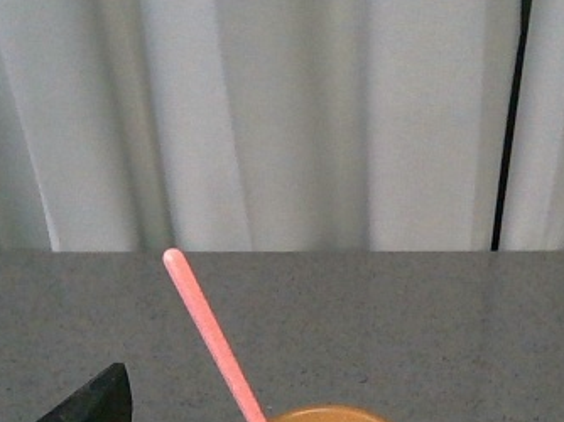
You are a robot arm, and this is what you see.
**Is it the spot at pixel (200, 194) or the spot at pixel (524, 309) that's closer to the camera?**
the spot at pixel (524, 309)

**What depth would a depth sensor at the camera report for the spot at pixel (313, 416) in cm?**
around 29.6 cm

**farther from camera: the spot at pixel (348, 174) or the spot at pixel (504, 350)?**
the spot at pixel (348, 174)

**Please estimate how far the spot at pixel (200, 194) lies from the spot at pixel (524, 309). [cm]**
around 31.8 cm

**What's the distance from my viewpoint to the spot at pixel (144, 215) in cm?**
around 70.6 cm

